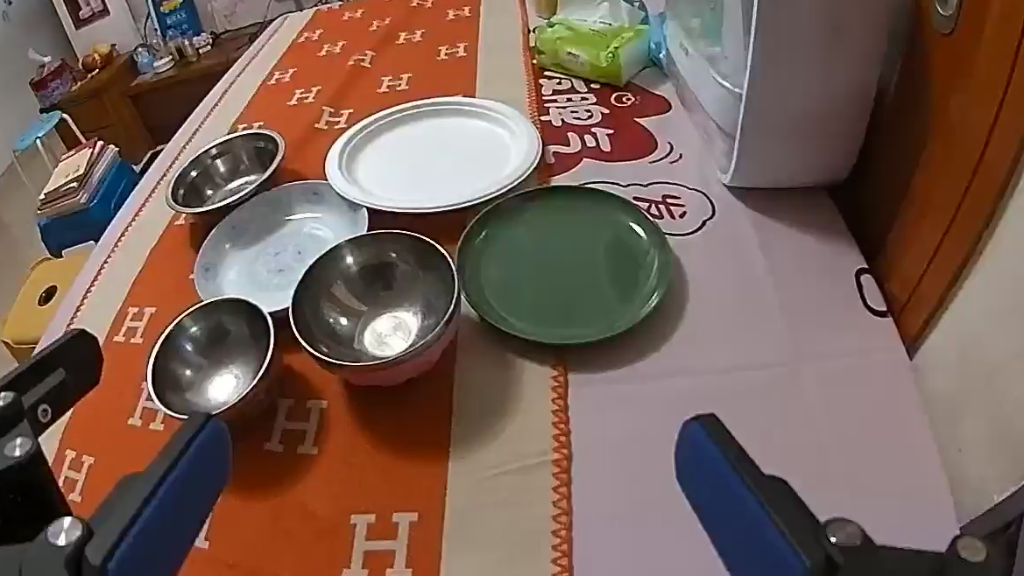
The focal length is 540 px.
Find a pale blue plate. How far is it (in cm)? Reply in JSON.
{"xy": [268, 244], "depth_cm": 51.8}
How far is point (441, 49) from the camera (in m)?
0.792
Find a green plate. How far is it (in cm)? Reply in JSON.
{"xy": [566, 262], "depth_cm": 44.1}
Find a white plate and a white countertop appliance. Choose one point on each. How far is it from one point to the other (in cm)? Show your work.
White plate: at (434, 152), depth ≈ 58.3 cm
White countertop appliance: at (776, 25), depth ≈ 33.1 cm
Difference in the image plane ≈ 27.7 cm
Depth difference = 58.3 − 33.1 = 25.2 cm
Distance = √(difference in the image plane² + depth difference²) = √(27.7² + 25.2²) = 37.4 cm
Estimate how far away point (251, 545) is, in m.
0.310
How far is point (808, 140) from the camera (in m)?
0.397
